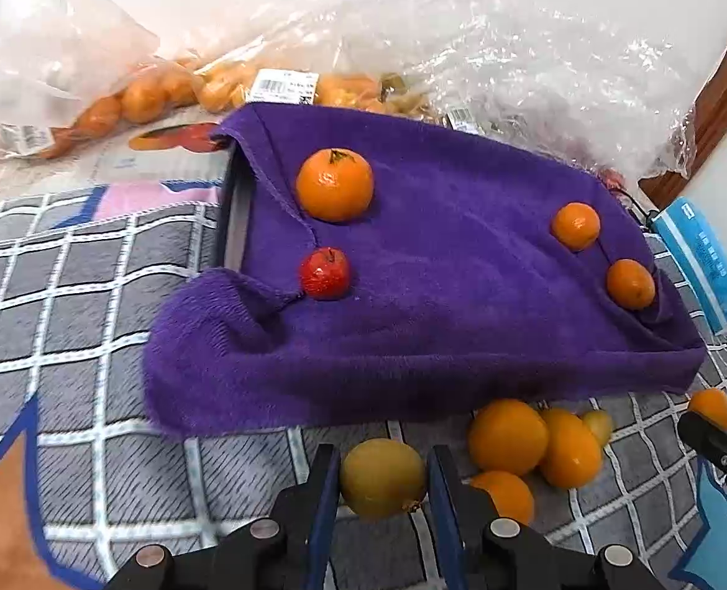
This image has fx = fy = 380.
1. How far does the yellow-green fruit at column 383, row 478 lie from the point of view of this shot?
Roughly 10.3 centimeters.
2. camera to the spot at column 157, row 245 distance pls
17.6 centimeters, roughly.
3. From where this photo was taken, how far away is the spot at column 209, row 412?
I'd say 12.3 centimeters.
